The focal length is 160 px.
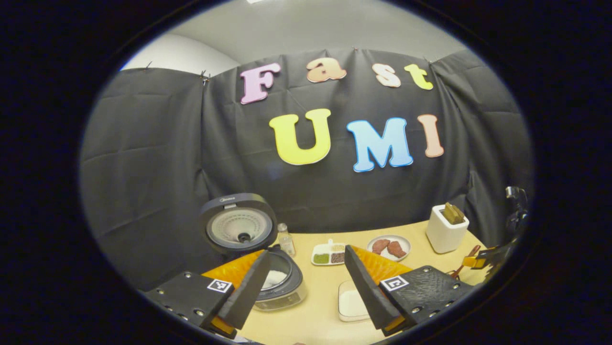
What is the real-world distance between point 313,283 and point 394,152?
85.3 centimetres

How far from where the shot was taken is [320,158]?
2.697 feet

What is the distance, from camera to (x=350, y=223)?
87.2 centimetres

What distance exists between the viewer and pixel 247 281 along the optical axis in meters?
0.077

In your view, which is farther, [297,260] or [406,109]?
[406,109]

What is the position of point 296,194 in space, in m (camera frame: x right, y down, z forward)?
(-0.055, 0.115, 0.874)

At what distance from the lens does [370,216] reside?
0.850 m

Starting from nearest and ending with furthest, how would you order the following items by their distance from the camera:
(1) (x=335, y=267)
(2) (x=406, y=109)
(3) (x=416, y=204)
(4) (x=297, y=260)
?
(1) (x=335, y=267) → (4) (x=297, y=260) → (2) (x=406, y=109) → (3) (x=416, y=204)

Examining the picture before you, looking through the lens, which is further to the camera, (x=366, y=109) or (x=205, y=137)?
(x=205, y=137)

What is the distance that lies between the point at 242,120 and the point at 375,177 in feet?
2.944

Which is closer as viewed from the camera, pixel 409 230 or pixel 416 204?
pixel 409 230

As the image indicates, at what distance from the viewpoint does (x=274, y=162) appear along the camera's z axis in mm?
861

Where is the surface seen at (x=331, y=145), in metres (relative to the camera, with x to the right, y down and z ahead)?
(0.139, -0.190, 0.810)

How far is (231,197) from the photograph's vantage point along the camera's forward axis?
363mm

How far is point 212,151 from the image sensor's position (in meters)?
0.876

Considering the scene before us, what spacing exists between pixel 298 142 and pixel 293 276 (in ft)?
2.372

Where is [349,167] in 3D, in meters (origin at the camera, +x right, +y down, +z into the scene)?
(0.238, -0.055, 0.818)

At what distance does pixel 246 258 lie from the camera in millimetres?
115

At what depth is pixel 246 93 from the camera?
80.8cm

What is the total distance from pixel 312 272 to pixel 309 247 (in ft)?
0.671

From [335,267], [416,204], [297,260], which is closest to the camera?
[335,267]

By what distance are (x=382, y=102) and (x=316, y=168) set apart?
0.599 m

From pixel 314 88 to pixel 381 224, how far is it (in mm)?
1034
